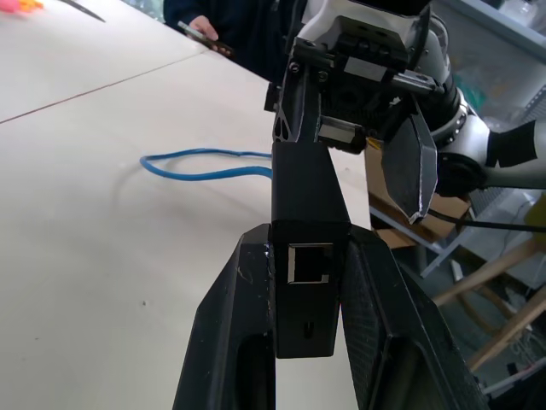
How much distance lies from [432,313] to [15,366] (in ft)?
0.62

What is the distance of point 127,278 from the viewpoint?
0.724 ft

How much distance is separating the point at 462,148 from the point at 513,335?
3.607 ft

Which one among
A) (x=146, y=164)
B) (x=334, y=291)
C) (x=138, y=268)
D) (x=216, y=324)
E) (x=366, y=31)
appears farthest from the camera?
(x=146, y=164)

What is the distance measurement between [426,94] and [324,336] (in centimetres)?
12.3

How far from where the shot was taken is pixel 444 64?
9.37 inches

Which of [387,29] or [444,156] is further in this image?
[444,156]

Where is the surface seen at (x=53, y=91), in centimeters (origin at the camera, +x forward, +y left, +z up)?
(33.3, 21.9, 11.5)

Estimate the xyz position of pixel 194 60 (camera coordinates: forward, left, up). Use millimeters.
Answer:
(603, 141, 264)

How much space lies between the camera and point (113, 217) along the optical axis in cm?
25.3

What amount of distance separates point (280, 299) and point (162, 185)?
24.2 cm

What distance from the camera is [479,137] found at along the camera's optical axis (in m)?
0.29

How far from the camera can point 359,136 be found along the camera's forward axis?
17.8 centimetres

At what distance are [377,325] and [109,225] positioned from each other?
0.23 meters

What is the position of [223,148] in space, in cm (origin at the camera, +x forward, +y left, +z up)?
(40.6, 5.9, 7.0)

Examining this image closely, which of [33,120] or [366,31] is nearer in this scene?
[366,31]

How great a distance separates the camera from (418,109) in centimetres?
15.2

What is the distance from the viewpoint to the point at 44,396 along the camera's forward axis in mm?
156

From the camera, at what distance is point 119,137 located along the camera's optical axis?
0.33 m

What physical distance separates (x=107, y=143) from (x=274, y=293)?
0.30 m

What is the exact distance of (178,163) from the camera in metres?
0.34

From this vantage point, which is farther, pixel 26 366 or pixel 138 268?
pixel 138 268

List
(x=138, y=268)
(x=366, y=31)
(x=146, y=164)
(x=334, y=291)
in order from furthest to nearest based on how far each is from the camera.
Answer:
(x=146, y=164)
(x=138, y=268)
(x=366, y=31)
(x=334, y=291)
